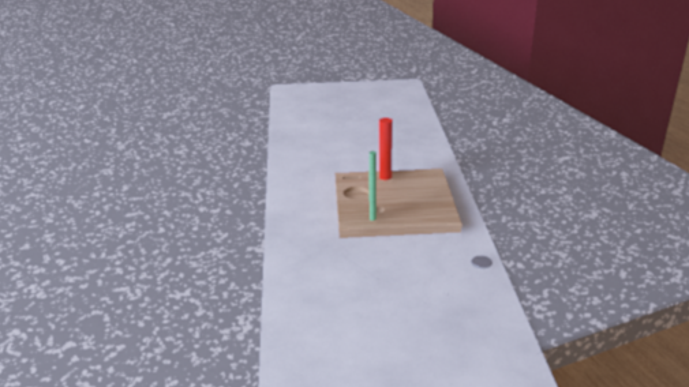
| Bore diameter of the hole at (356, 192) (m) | 0.026 |
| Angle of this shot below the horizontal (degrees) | 29 |
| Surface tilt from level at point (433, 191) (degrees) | 0 |
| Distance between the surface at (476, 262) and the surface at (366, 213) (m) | 0.118 |
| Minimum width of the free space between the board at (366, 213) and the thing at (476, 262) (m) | 0.042 |
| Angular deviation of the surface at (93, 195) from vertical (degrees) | 90 |
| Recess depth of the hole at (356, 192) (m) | 0.005 |
